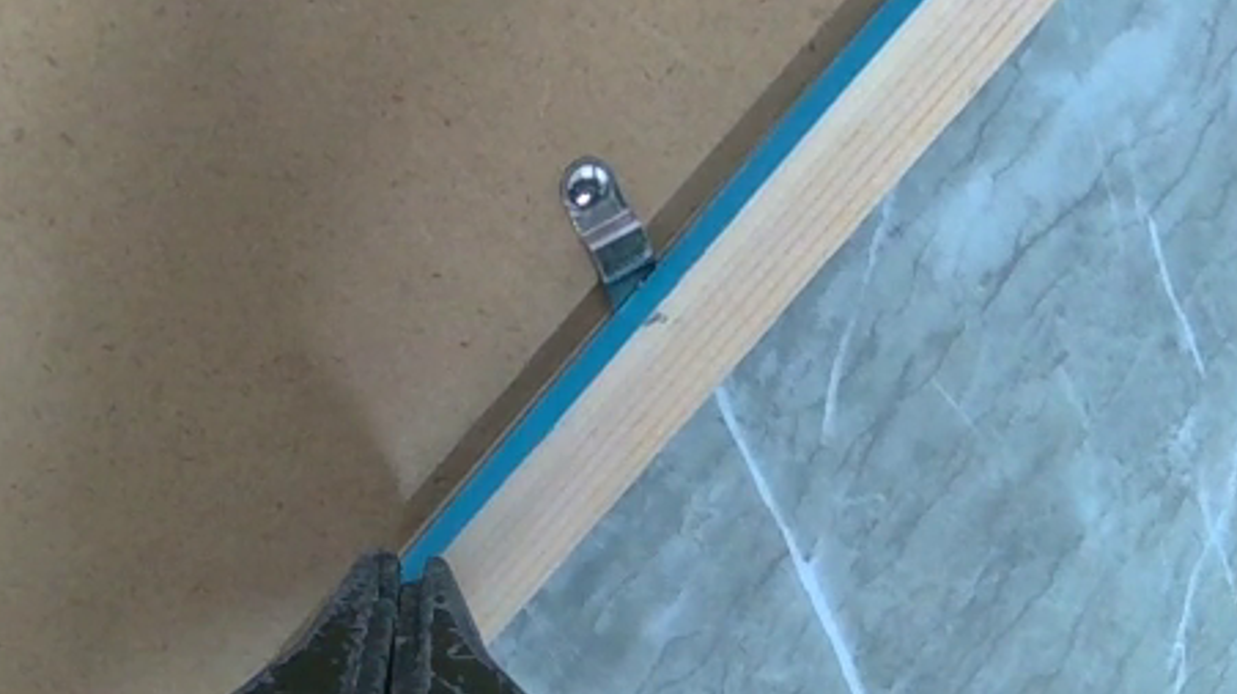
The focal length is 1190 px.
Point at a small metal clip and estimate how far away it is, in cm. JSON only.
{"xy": [610, 231], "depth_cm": 15.3}
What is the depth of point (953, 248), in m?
0.18
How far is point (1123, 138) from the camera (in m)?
0.18
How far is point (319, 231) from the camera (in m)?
0.14
